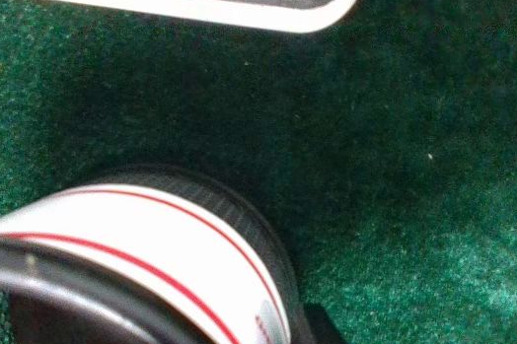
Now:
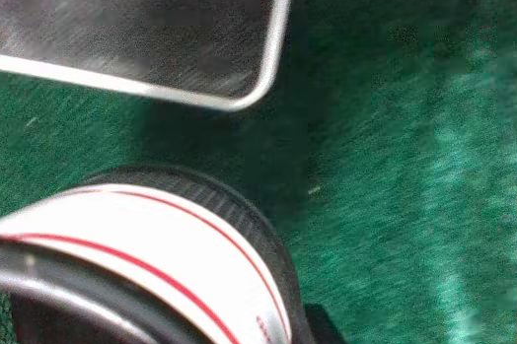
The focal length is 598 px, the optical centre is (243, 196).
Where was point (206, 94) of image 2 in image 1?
[262, 3]
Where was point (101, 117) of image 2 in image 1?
[101, 57]
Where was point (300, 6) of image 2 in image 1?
out of view
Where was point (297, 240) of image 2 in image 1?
[400, 228]
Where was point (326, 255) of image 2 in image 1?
[444, 250]
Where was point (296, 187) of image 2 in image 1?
[398, 149]
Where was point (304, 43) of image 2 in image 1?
out of view
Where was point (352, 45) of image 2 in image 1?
out of view
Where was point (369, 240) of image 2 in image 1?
[511, 223]
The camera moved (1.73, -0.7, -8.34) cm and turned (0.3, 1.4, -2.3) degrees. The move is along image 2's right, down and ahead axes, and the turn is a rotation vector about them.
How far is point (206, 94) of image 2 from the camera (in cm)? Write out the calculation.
Match in image 1: (262, 3)
Lens distortion: small
Corrected for the turn = (262, 3) rotated by (-0.3, -1.4, 2.3) degrees = (255, 7)
Parallax in y = 7 - 94 = -87 px
Pixels from centre = 7 - 196 = -189 px
Depth = (focal length × move down - pixels from centre × move ahead) / parallax = (598 × (-0.7) - (-189) × (-8.34)) / (-87) = (-418.6 - 1576.26) / (-87) = -1994.86 / (-87) = 22.9 cm
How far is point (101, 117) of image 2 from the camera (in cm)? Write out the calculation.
Match in image 1: (101, 57)
Lens distortion: small
Corrected for the turn = (101, 57) rotated by (-0.3, -1.4, 2.3) degrees = (91, 54)
Parallax in y = 54 - 117 = -63 px
Pixels from centre = 54 - 196 = -142 px
Depth = (focal length × move down - pixels from centre × move ahead) / parallax = (598 × (-0.7) - (-142) × (-8.34)) / (-63) = (-418.6 - 1184.28) / (-63) = -1602.88 / (-63) = 25.4 cm
